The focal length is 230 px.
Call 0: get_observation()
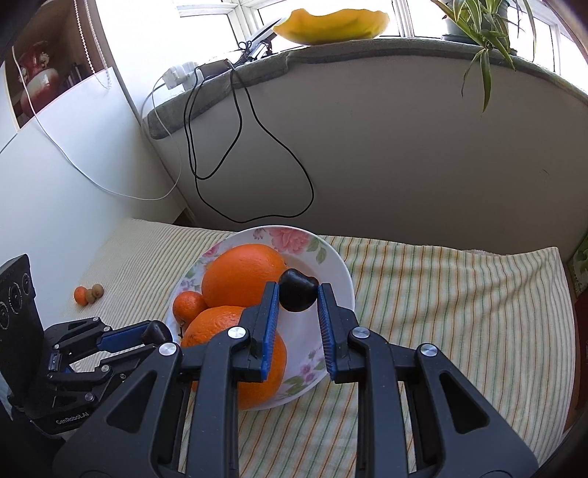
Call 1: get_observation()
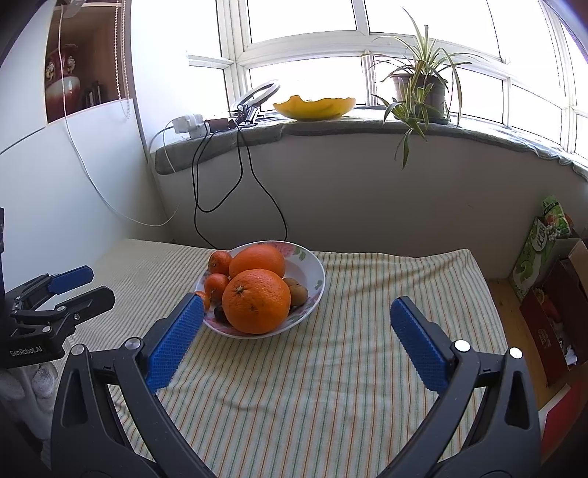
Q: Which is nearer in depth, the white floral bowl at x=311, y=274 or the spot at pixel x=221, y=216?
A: the white floral bowl at x=311, y=274
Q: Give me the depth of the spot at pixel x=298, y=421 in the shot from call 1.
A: approx. 156 millimeters
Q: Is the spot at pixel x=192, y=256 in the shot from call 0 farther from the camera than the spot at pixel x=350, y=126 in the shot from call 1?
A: no
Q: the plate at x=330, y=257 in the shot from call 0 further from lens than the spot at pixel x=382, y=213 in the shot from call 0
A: no
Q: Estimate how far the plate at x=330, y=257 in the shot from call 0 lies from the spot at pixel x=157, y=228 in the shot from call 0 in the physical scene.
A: approx. 343 millimeters
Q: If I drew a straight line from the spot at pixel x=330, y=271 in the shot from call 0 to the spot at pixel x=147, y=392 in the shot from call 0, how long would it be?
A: approx. 162 millimeters
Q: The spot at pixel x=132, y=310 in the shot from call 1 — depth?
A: approx. 295 millimeters
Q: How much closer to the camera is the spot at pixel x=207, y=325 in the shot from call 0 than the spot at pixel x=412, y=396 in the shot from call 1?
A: 38 millimeters
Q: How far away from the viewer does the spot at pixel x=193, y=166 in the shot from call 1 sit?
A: approx. 531 millimeters
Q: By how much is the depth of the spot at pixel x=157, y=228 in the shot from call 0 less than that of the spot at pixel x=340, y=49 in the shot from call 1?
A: 479 millimeters
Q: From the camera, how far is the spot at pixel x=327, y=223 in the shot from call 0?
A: approx. 497 millimeters
